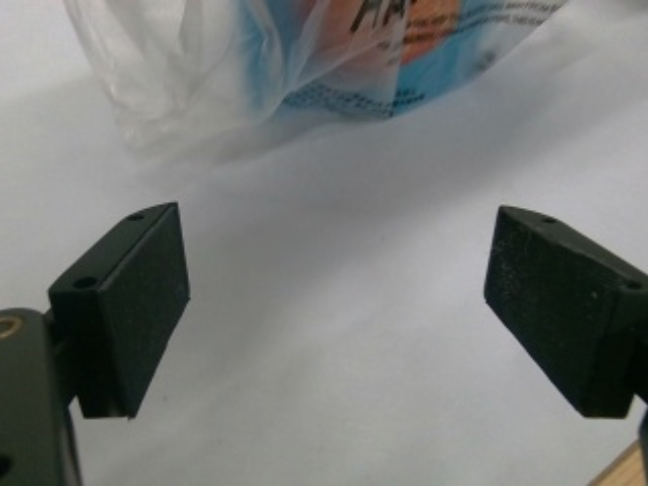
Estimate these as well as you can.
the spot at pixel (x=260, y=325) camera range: 6 inches
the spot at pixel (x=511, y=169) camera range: 8 inches
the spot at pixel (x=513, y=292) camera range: 4 inches
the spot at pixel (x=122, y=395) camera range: 3 inches
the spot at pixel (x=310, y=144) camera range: 8 inches
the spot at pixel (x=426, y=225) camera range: 7 inches
